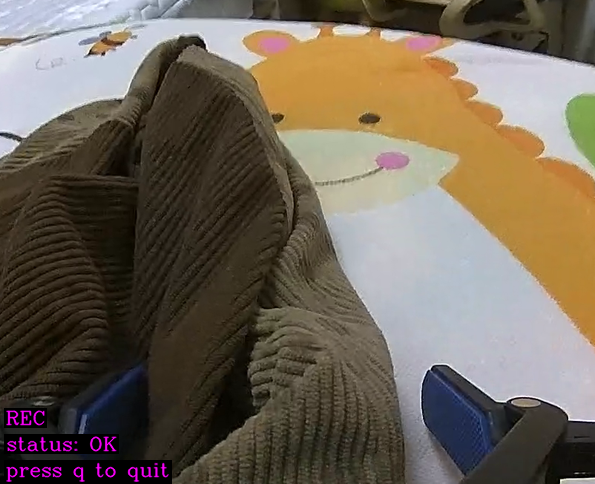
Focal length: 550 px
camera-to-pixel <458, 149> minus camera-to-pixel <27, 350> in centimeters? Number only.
13.8
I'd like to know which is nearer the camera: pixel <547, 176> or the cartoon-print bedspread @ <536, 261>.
cartoon-print bedspread @ <536, 261>
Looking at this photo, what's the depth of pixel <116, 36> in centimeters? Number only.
53.5
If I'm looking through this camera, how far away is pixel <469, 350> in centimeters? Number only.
17.9
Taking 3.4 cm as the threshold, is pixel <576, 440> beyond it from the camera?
yes
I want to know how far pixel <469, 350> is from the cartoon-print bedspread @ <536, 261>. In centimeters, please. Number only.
5.5
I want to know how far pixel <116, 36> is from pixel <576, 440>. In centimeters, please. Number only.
56.9
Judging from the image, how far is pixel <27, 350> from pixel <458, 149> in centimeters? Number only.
22.6
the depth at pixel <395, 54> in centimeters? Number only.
40.6
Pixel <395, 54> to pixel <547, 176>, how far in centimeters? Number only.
19.5
